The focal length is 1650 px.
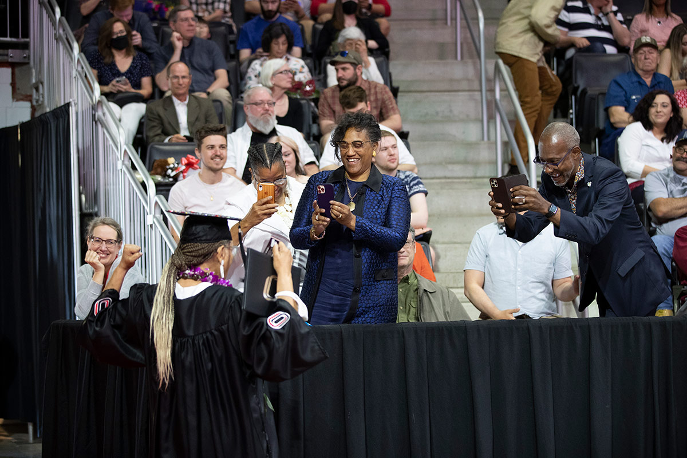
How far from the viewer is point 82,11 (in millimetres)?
16422

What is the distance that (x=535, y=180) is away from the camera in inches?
485

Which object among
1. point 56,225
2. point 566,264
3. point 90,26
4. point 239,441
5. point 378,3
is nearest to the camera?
point 239,441

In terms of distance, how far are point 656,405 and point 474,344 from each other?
0.81 m

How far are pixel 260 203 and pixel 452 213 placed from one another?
6226 mm

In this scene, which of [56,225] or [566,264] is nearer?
[566,264]

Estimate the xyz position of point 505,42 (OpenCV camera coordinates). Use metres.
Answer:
(1.54, -1.78, 15.70)

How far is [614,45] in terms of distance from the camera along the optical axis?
17.2 m

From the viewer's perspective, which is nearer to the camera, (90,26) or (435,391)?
(435,391)

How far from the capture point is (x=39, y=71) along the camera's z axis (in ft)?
46.8

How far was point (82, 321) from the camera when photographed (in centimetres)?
762

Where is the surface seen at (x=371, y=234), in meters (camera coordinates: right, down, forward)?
(0.12, 0.02, 7.21)

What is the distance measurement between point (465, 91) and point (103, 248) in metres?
7.56

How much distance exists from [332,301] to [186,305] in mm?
1721

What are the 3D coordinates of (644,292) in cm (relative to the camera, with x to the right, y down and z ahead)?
(141, 30, 775)

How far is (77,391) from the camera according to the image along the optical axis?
756 centimetres

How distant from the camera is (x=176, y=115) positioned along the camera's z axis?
545 inches

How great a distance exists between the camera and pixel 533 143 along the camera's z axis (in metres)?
12.4

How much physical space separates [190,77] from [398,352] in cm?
751

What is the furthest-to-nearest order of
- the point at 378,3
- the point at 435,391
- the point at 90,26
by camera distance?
the point at 378,3 > the point at 90,26 > the point at 435,391

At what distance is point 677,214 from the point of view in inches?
455

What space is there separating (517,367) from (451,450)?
443 mm
